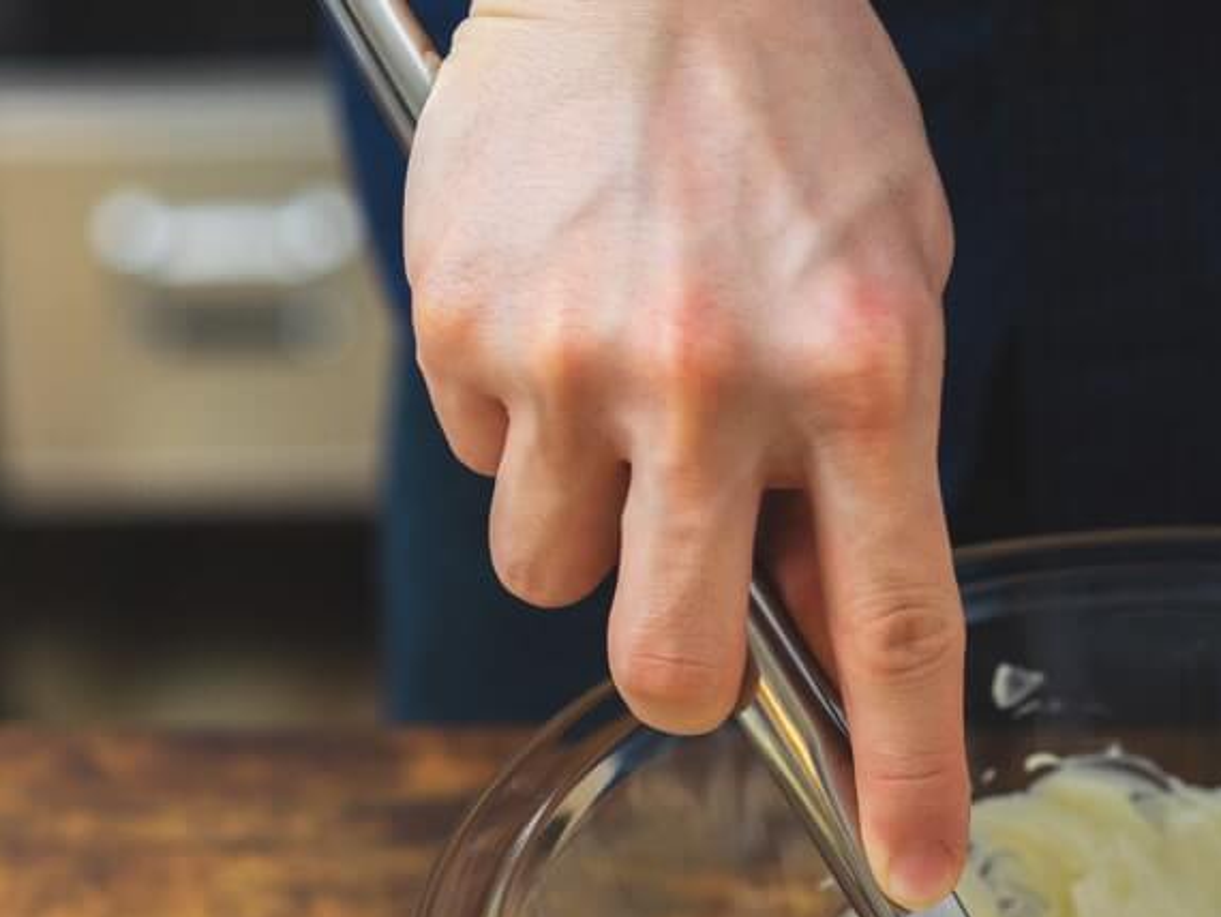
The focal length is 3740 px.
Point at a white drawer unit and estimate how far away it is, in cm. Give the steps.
Pixel: (163, 294)
Opposite edges: (20, 73), (303, 510)
Apparent span = √((303 − 20)² + (510 − 73)²) = 521 px
Actual span ≈ 18.1 cm
Distance = focal length × actual span ÷ apparent span = 3740 × 18.1 ÷ 521 = 129.9 cm
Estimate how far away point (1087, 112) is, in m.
0.725
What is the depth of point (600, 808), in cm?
65.0
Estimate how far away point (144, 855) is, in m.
0.740
